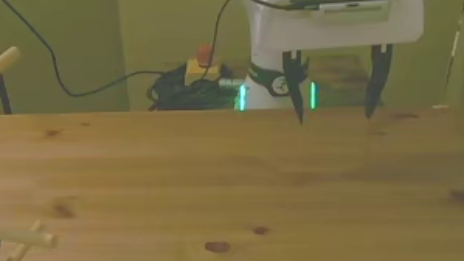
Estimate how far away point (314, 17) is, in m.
0.707
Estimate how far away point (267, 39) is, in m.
0.719
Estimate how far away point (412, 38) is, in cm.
71.7
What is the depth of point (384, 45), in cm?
72.8
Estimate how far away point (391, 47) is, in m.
0.729
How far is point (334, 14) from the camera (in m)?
0.705
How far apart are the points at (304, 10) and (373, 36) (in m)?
0.087
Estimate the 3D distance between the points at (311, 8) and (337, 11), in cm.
3.1
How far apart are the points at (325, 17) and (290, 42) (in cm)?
4.8
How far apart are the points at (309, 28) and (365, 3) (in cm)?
6.8
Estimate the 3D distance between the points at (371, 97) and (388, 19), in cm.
9.9
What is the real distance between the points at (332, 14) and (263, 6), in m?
0.083
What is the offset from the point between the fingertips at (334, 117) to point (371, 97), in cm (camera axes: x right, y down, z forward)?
4.0, -2.4, -2.4
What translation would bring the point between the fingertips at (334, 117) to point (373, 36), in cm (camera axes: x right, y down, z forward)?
3.0, -9.1, -6.6
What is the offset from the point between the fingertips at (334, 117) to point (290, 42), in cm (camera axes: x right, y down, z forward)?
-6.6, -8.4, -6.2
